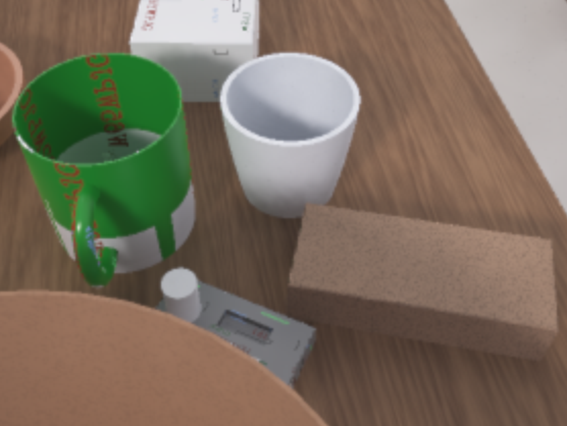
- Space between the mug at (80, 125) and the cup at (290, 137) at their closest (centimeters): 2.1 cm
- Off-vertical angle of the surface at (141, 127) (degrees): 1°
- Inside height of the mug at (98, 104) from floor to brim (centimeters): 8.3 cm
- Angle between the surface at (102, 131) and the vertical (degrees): 1°
